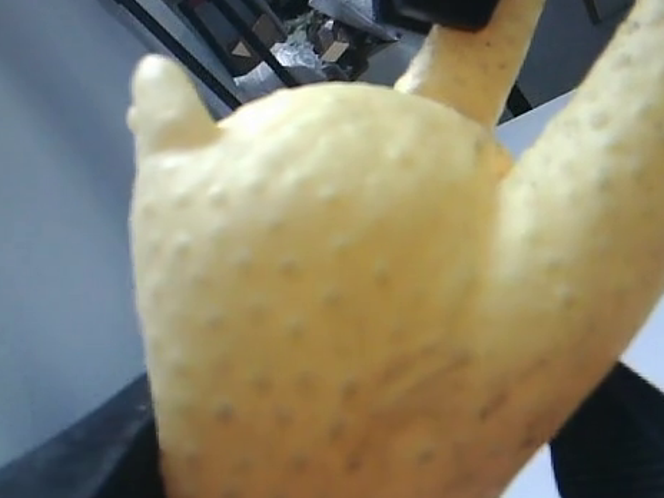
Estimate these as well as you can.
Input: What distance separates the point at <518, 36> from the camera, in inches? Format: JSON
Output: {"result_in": 6}
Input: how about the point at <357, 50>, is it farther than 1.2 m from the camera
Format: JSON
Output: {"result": true}
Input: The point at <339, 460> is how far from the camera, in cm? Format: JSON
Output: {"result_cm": 8}
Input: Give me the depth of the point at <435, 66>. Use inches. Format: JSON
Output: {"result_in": 6}
